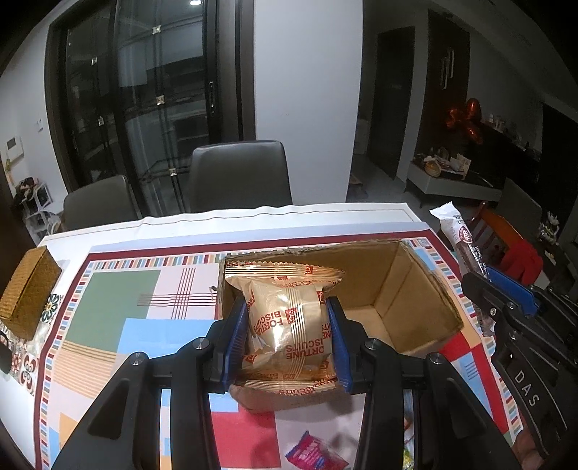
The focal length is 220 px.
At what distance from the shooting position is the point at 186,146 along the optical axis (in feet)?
4.046

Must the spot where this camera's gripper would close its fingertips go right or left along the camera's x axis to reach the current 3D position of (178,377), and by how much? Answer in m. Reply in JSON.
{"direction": "left", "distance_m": 0.034}

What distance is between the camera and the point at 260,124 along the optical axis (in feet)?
3.622

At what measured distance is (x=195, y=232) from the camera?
0.525 metres

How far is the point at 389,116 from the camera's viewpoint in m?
2.402

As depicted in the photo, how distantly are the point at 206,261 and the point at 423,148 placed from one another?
256.0 cm

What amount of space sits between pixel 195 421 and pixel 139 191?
1746 millimetres

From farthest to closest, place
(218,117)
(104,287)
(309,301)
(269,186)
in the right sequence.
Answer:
(218,117) > (269,186) > (104,287) > (309,301)

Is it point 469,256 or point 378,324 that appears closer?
point 469,256

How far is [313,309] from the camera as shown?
9.4cm

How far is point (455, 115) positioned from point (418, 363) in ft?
8.965

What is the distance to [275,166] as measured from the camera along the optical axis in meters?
0.799

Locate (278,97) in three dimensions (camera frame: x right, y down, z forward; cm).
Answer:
(-4.3, -80.1, 100.8)

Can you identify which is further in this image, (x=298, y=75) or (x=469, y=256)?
(x=298, y=75)

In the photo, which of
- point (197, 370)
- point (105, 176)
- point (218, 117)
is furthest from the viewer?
point (105, 176)

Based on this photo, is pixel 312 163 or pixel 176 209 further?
pixel 176 209

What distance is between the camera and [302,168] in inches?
51.62

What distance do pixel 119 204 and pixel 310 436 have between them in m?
0.837

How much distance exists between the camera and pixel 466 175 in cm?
188.2

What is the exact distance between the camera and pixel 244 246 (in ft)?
1.591

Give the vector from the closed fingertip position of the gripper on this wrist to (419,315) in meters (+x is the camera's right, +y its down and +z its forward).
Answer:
(0.171, 0.055, 0.109)

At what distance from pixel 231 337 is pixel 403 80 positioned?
10.158 feet

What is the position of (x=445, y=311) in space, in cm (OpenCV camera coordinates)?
(17.5, 7.2, 19.1)

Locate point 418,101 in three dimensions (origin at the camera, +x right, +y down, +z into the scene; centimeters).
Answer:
(144.1, -157.1, 172.5)

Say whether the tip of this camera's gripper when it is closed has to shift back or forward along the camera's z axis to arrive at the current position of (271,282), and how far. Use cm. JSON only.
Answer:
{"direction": "back", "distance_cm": 2.1}

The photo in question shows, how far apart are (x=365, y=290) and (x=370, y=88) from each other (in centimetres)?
356.7

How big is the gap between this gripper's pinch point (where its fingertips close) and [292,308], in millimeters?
38
